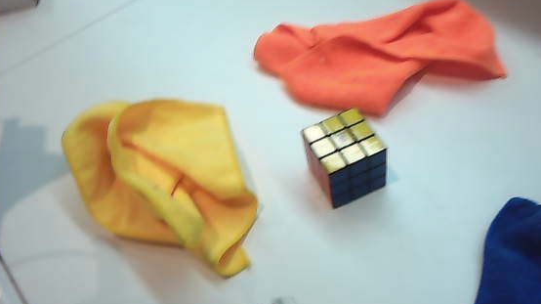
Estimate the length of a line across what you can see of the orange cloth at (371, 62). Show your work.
Physical size ≈ 23.6 cm
Endpoints: (280, 77), (493, 42)
Size in the image = √((493 - 280)² + (77 - 42)²) = 216 px
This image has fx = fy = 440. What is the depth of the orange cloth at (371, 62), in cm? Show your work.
Depth = focal length · physical size / size in the image = 440 · 23.6 / 216 = 48.1 cm
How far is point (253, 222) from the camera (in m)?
0.412
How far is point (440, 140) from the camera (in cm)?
44.7
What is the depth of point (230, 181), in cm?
39.5
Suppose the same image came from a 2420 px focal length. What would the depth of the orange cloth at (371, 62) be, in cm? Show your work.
Depth = focal length · physical size / size in the image = 2420 · 23.6 / 216 = 264.4 cm
